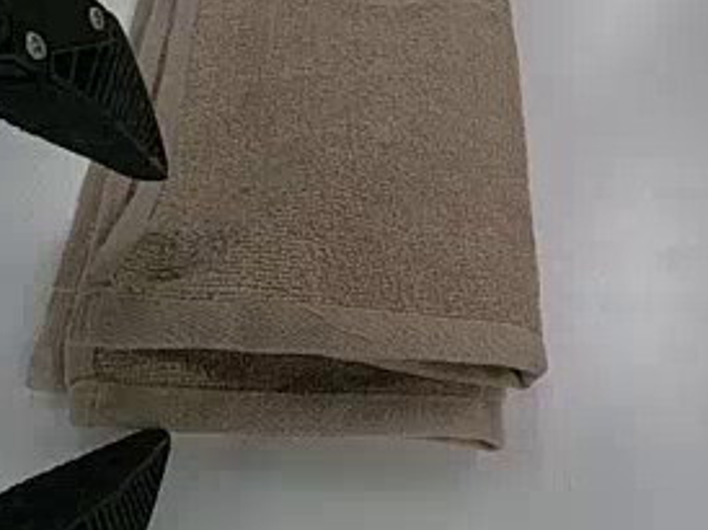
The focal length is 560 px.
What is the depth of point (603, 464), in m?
0.228
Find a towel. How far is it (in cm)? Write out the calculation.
Position in the image: (295, 290)
Edge pixels: (73, 222), (531, 222)
Apparent size = 531 - 73 = 458 px
Real size ≈ 17.5 cm
Distance = focal length · real size / apparent size = 560 · 17.5 / 458 = 21.4 cm
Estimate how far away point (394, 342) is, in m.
0.200
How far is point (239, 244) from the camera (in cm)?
19.8
